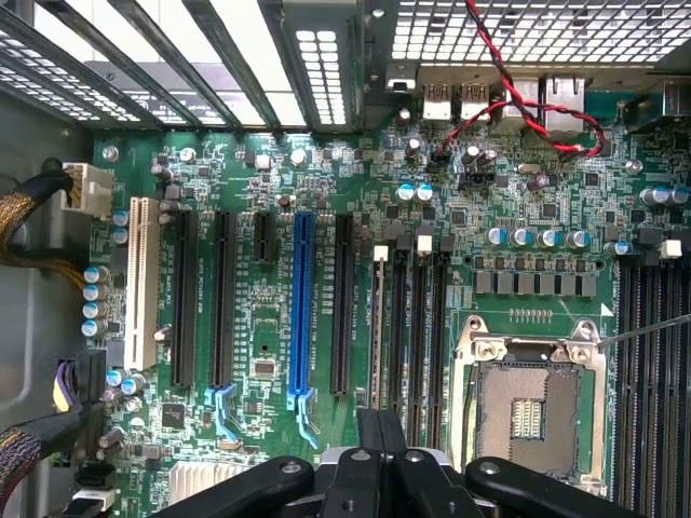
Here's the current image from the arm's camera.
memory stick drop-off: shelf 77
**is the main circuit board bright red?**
no, the board is green.

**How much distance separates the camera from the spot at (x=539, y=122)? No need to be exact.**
The camera is 19 centimeters from the spot at (x=539, y=122).

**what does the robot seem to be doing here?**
it looks like it's working on the inside of a desktop computer, maybe fitting or removing parts.

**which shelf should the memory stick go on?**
shelf 77

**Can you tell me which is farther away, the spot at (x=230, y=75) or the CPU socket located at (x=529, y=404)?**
That would be the CPU socket located at (x=529, y=404).

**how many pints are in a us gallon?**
there are 8 pints in a us gallon.

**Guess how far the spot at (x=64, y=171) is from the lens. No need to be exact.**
The camera is 20 centimeters from the spot at (x=64, y=171).

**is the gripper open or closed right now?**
it looks closed

